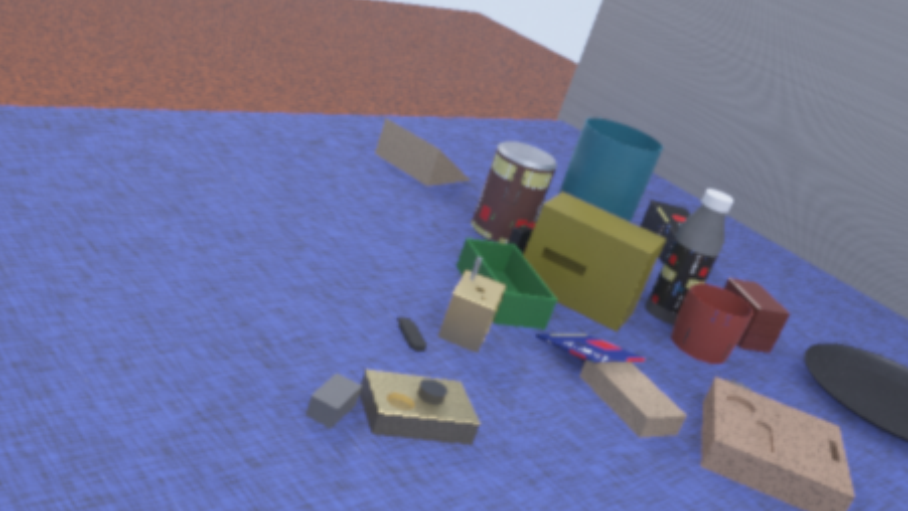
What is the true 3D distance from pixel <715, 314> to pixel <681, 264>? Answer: 83 mm
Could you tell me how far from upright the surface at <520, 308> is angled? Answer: 0 deg
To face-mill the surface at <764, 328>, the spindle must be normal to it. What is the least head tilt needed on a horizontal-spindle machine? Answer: 0 deg
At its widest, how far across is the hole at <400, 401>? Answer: 24 mm
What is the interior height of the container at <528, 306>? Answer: 34 mm
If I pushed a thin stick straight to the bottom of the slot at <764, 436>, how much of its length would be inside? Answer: 4 mm
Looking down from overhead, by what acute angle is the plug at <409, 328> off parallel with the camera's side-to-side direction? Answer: 69 deg
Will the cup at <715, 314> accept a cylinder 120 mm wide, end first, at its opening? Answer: Nope
